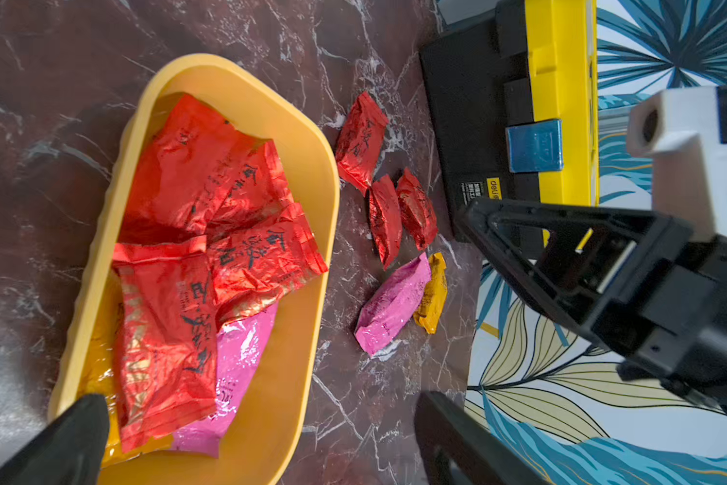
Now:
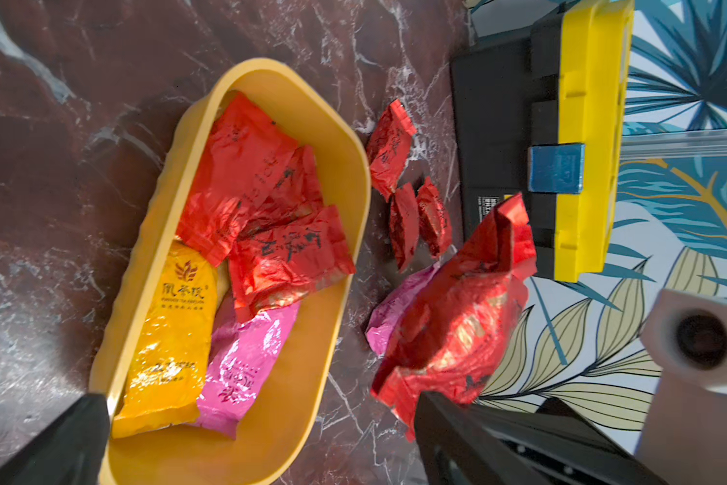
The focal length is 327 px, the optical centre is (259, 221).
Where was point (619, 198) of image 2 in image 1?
[603, 171]
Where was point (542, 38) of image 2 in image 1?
[506, 16]
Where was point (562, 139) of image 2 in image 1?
[538, 117]
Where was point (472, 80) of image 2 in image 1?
[443, 66]
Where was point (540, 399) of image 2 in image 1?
[545, 383]
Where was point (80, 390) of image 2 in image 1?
[34, 426]
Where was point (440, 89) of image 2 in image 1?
[411, 78]
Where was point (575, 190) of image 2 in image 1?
[556, 167]
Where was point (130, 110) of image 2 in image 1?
[68, 121]
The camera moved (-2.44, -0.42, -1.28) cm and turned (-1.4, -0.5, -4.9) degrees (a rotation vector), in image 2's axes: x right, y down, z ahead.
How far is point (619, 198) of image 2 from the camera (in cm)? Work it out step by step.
Match in image 1: (603, 171)
Lens distortion: small
Without the rotation = (603, 171) rotated by (1.4, 0.5, 4.9) degrees = (614, 192)
Shift in y = 192 - 198 = -6 px, too small to triangulate
Estimated depth ~ 67.9 cm
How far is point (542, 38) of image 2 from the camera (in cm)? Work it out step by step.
Match in image 1: (506, 16)
Lens distortion: small, but non-square pixels can throw off triangulation
Estimated depth ~ 40.2 cm
